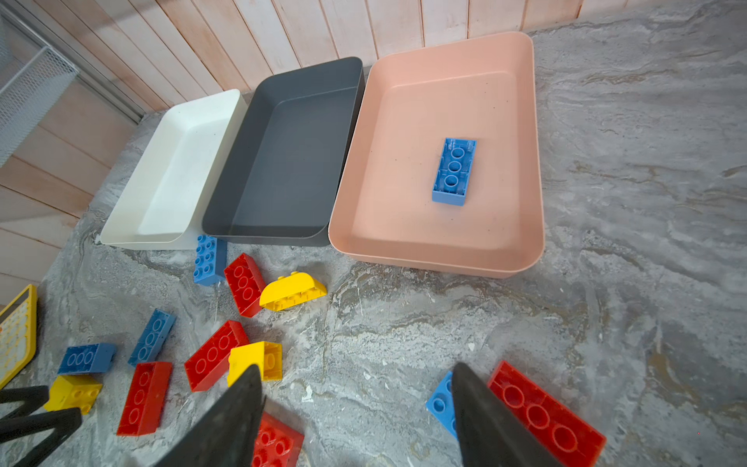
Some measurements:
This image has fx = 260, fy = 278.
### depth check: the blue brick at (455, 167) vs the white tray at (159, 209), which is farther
The white tray

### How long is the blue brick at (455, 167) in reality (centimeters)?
Around 7 cm

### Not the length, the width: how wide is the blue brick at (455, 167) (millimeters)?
Around 32 mm

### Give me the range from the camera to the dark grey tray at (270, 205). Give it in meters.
Around 0.36 m

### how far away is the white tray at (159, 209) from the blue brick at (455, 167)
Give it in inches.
Around 19 in

